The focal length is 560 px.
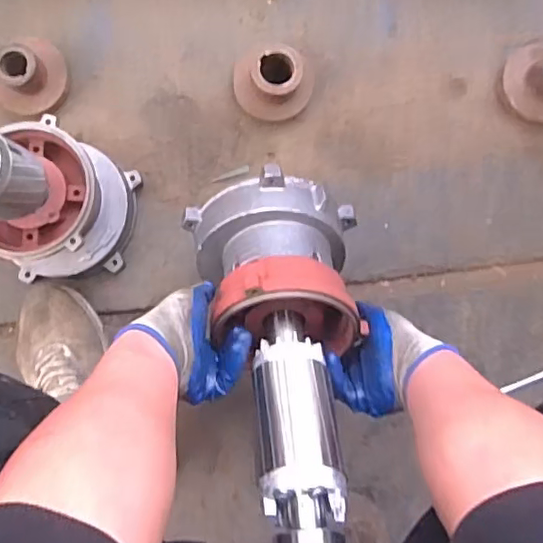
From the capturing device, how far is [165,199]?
0.806m

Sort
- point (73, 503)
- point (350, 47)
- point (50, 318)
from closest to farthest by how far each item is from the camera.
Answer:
point (73, 503) → point (50, 318) → point (350, 47)

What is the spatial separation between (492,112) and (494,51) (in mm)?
97

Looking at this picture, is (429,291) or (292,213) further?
(429,291)

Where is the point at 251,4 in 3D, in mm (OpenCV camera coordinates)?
(-29, -418, 810)

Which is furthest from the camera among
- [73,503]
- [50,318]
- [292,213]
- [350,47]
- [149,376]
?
[350,47]

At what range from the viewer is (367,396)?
640 mm

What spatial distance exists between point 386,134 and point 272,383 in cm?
44.1

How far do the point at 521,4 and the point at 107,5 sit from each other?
2.121 ft

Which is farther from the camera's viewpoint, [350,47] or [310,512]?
[350,47]

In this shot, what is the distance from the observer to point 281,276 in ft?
1.955

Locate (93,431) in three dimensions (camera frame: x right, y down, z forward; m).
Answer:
(-0.114, 0.099, 0.370)

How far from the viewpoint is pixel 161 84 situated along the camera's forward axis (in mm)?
793

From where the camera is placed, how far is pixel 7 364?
795 mm

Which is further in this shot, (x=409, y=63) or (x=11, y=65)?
(x=409, y=63)

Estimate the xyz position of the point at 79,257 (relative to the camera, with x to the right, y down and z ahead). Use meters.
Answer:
(-0.259, -0.021, 0.738)

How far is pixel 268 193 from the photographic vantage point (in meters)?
0.650

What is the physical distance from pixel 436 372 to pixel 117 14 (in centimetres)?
65.4

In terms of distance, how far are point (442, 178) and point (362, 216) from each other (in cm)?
13.5

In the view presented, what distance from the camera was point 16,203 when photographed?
580 millimetres

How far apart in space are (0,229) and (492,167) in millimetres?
694

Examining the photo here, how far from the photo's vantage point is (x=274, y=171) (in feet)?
2.133

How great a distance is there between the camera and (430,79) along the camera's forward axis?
2.738ft
